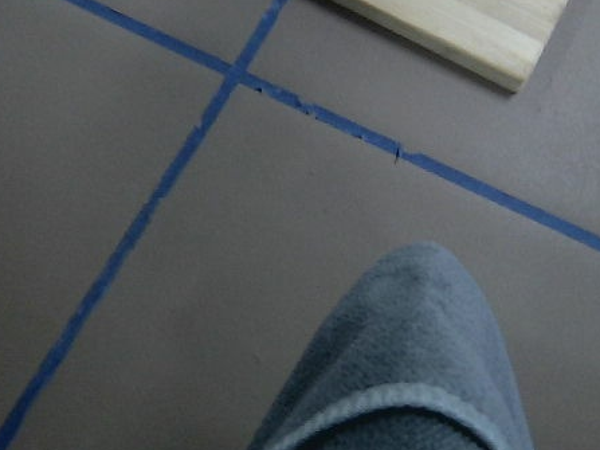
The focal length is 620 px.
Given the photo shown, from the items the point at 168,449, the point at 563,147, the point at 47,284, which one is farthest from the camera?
the point at 563,147

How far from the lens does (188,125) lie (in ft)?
1.389

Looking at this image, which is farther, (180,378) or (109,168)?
(109,168)

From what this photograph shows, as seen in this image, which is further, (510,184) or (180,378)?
(510,184)

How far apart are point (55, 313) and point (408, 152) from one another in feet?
0.806

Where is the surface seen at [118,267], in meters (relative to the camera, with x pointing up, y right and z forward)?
(-0.027, -0.112, 0.397)

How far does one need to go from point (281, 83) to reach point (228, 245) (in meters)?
0.119

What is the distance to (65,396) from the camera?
0.375 meters

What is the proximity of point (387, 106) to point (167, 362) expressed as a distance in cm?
22.1

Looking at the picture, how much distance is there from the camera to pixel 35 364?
380 millimetres

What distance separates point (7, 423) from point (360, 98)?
0.296m

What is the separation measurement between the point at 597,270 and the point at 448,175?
4.56 inches

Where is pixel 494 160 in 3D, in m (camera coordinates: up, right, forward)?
(0.044, 0.133, 0.417)

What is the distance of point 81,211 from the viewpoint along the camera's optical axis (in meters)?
0.407

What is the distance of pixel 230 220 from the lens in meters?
0.405

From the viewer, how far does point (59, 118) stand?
42.5 centimetres

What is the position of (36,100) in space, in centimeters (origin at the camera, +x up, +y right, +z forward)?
(8.3, -17.5, 42.8)

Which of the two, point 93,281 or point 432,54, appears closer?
point 93,281

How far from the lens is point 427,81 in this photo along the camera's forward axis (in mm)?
434

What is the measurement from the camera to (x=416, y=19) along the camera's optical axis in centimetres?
43.0

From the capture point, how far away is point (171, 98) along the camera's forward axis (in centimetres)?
42.9

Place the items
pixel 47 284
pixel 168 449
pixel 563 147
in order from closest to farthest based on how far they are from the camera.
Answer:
pixel 168 449
pixel 47 284
pixel 563 147

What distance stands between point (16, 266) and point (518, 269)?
1.036 feet
